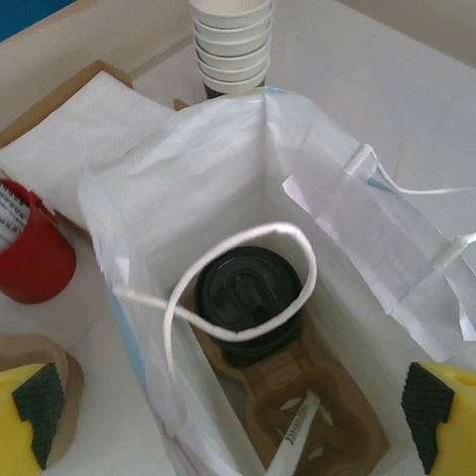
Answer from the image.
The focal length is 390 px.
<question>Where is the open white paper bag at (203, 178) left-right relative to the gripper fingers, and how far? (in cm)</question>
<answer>1.6 cm left</answer>
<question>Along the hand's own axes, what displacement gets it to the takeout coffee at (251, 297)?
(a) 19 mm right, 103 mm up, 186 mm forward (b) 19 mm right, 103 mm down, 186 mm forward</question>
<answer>(b) 19 mm right, 103 mm down, 186 mm forward</answer>
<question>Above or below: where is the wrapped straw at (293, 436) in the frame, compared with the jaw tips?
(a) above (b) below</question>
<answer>(b) below</answer>
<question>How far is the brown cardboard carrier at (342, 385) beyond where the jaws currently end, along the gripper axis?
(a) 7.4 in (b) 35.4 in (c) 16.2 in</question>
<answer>(a) 7.4 in</answer>
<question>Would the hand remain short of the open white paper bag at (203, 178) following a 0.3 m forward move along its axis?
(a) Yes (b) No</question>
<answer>(b) No</answer>
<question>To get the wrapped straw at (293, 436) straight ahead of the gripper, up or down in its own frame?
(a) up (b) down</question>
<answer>(b) down</answer>
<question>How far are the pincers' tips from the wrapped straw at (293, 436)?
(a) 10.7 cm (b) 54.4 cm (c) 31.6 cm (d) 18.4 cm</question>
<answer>(d) 18.4 cm</answer>
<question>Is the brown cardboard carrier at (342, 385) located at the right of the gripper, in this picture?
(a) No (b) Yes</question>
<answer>(b) Yes</answer>
